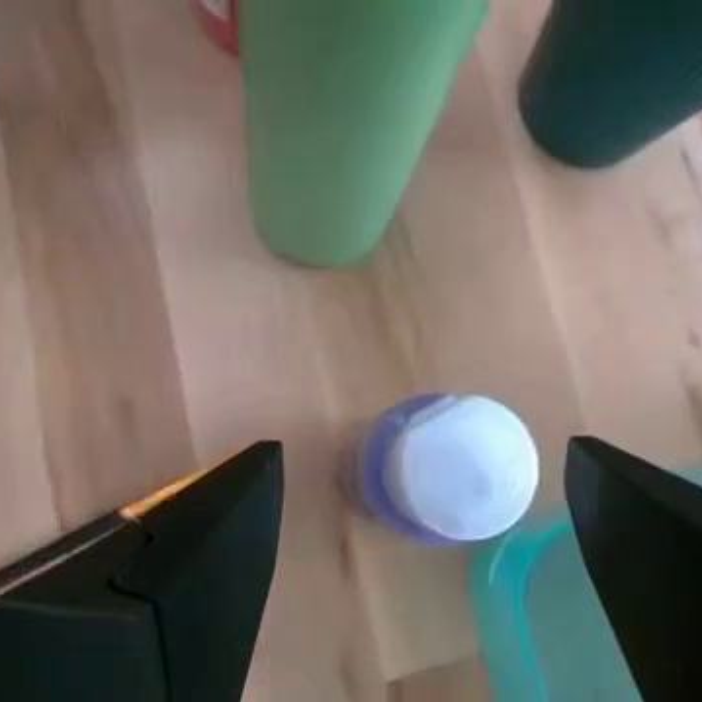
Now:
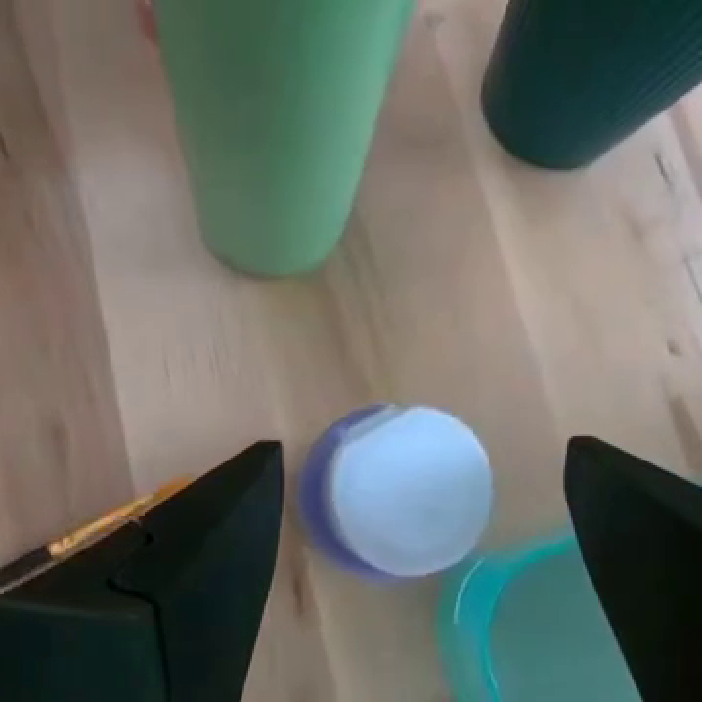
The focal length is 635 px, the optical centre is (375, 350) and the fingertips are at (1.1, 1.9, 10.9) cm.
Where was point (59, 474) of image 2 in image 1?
[128, 443]
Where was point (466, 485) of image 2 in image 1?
[515, 463]
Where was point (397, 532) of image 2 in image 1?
[458, 503]
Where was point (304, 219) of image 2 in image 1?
[357, 218]
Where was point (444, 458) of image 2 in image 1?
[498, 441]
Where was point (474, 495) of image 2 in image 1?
[522, 470]
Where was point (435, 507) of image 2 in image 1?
[487, 480]
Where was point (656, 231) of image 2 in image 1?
[681, 227]
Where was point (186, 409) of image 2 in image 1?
[243, 386]
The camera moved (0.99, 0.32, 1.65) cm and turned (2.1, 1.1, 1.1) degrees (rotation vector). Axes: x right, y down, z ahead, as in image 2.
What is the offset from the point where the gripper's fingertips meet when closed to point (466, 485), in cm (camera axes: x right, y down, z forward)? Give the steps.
Same point in image 1: (515, 463)
Lens distortion: small
Without the rotation = (515, 463) rotated by (-2.1, -1.1, -1.1) degrees = (506, 484)
Parallax in x = 506 - 466 = 40 px
Pixels from centre = 506 - 375 = 131 px
Depth = (focal length * move right - pixels from centre * move ahead) / parallax = (635 * 0.99 - 131 * 1.65) / 40 = (628.65 - 216.15) / 40 = 412.5 / 40 = 10.3 cm
Right of the camera = (x - centre x) * depth / focal length = (466 - 375) * 10.3 / 635 = 1.5 cm
Down from the camera = (y - centre y) * depth / focal length = (485 - 350) * 10.3 / 635 = 2.2 cm
Offset = (right, down, depth) - fingertips = (1.5, 2.2, 10.3) - (1.1, 1.9, 10.9) = (0.4, 0.3, -0.6) cm
Between the fingers? yes
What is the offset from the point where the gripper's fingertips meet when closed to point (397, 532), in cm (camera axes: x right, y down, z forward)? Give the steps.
Same point in image 1: (458, 503)
Lens distortion: small
Without the rotation = (458, 503) rotated by (-2.1, -1.1, -1.1) degrees = (450, 526)
Parallax in x = 450 - 397 = 53 px
Pixels from centre = 450 - 375 = 75 px
Depth = (focal length * move right - pixels from centre * move ahead) / parallax = (635 * 0.99 - 75 * 1.65) / 53 = (628.65 - 123.75) / 53 = 504.9 / 53 = 9.5 cm
Right of the camera = (x - centre x) * depth / focal length = (397 - 375) * 9.5 / 635 = 0.3 cm
Down from the camera = (y - centre y) * depth / focal length = (532 - 350) * 9.5 / 635 = 2.7 cm
Offset = (right, down, depth) - fingertips = (0.3, 2.7, 9.5) - (1.1, 1.9, 10.9) = (-0.8, 0.8, -1.4) cm
Between the fingers? yes
